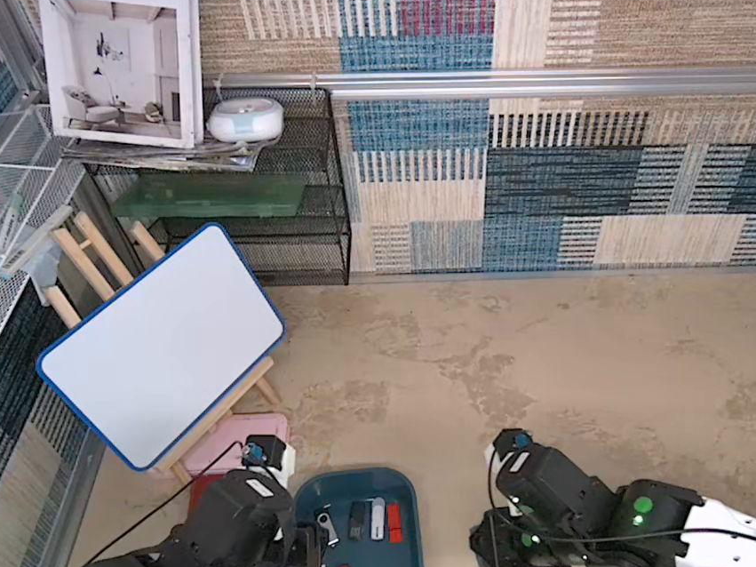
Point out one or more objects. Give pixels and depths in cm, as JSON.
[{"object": "white lavender usb drive", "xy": [378, 510], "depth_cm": 93.9}, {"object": "red usb flash drive", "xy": [397, 534], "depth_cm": 91.1}, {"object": "white round device", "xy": [240, 118], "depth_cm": 90.2}, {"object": "wooden easel stand", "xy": [109, 267], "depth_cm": 83.8}, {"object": "green board on shelf", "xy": [152, 194], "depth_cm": 101.2}, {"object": "black wire mesh shelf", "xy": [288, 221], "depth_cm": 117.1}]
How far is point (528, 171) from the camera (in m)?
1.114
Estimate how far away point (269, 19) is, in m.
0.898
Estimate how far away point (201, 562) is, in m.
0.492
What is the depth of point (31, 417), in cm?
94.9
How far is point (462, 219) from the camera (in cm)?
118.6
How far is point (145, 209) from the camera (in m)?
0.933
